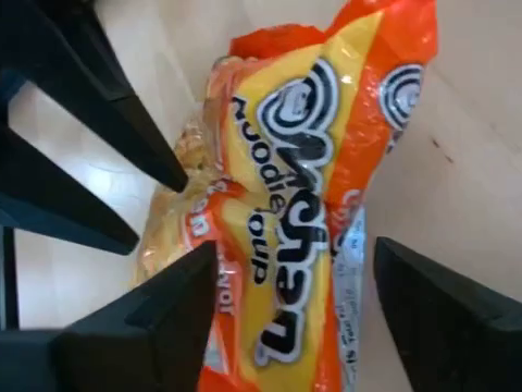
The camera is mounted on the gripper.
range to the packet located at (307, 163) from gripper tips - 1.4 in
